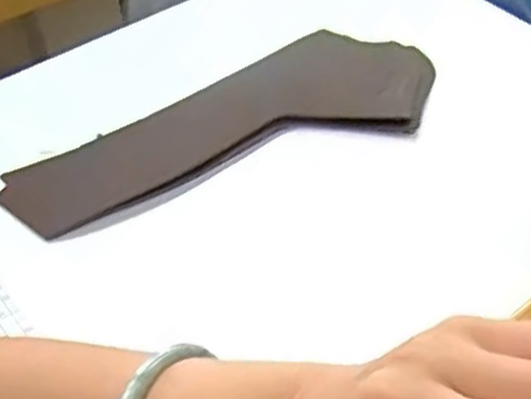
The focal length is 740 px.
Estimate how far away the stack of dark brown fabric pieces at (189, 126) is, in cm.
54.3
